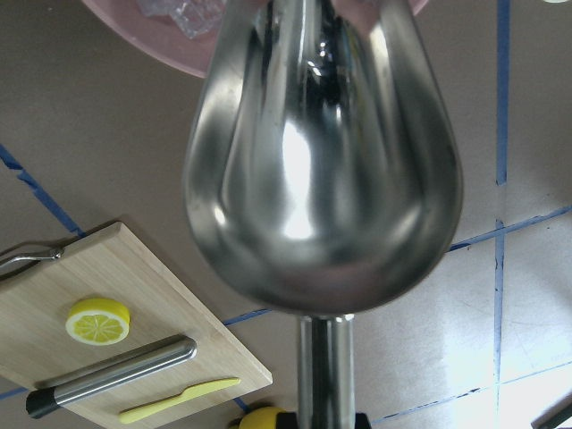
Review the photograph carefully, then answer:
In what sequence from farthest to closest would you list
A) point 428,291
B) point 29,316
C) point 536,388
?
point 536,388 → point 428,291 → point 29,316

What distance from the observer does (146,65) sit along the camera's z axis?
29.5 cm

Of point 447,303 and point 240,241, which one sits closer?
point 240,241

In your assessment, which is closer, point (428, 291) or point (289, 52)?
point (289, 52)

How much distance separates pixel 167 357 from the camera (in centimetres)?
46.0

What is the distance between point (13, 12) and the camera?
0.860 ft

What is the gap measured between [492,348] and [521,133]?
0.391 meters

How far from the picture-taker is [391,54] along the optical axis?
0.100 metres

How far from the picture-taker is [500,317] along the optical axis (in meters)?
0.586

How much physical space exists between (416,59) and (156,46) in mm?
143

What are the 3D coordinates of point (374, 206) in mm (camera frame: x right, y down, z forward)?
(21, -1, 98)

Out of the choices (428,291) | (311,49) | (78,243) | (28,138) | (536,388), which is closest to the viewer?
(311,49)

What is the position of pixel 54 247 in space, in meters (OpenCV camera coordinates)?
(-0.216, 0.032, 0.385)

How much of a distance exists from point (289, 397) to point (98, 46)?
1.794 ft

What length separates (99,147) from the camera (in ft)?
1.079

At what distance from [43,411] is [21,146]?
333 millimetres

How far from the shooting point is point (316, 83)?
0.310 ft

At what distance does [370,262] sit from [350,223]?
11 millimetres

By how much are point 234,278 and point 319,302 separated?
2.4cm

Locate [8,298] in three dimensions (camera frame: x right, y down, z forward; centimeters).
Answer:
(-26.5, 8.2, 39.1)

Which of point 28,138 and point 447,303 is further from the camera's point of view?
point 447,303

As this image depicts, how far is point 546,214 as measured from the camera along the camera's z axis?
1.519 feet

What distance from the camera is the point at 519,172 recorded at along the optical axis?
416mm
